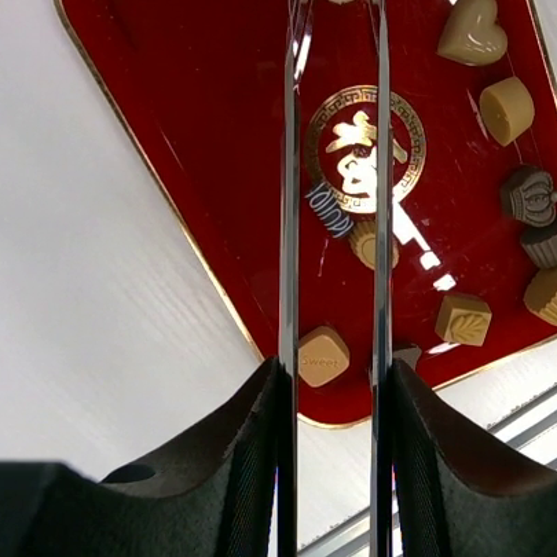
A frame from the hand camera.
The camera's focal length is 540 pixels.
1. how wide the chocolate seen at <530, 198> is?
25 mm
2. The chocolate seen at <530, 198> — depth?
243 mm
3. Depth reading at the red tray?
224 mm
